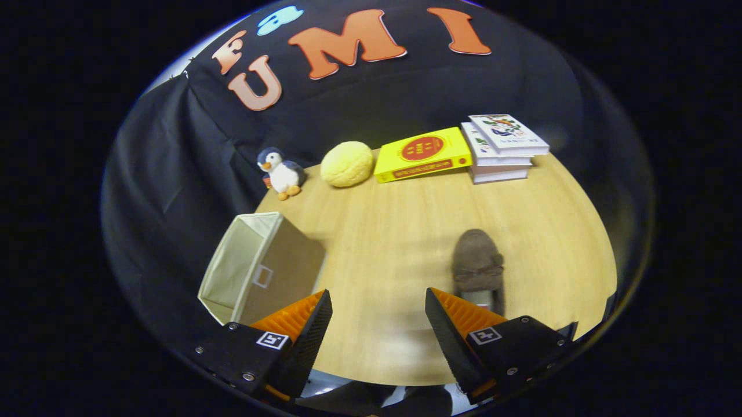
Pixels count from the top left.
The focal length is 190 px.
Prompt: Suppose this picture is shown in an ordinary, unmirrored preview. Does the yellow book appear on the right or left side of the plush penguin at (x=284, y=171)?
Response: right

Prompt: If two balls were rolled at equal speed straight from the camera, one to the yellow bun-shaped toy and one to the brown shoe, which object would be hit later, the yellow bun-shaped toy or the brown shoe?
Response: the yellow bun-shaped toy

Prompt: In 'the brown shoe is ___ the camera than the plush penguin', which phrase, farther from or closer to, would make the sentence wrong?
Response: farther from

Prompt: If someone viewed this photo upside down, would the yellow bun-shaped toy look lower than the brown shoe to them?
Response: yes

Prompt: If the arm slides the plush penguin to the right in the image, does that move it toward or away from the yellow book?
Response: toward

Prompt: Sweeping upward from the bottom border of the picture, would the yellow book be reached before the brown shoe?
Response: no

